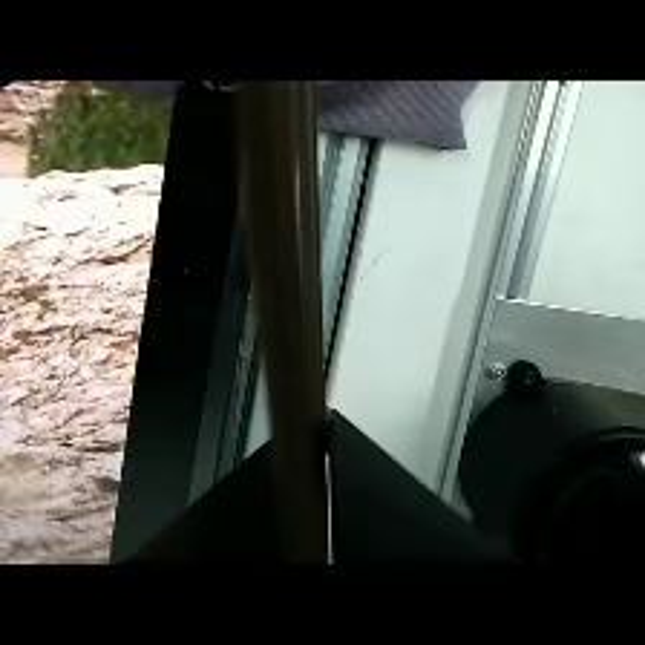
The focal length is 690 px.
From the look of it, the spot at <18, 467> is 37.3 cm from the camera.
The scene depth at the spot at <84, 200> is 34.1 cm.
In this image, the depth of the spot at <537, 171> is roughly 36.1 cm.
The spot at <508, 266> lies at roughly 37.1 cm from the camera.
The image puts the spot at <110, 300> at a depth of 35.7 cm.
Relative to the camera, the spot at <410, 260> sits at a depth of 37.3 cm.
In camera coordinates, the spot at <611, 372> has a depth of 39.0 cm.
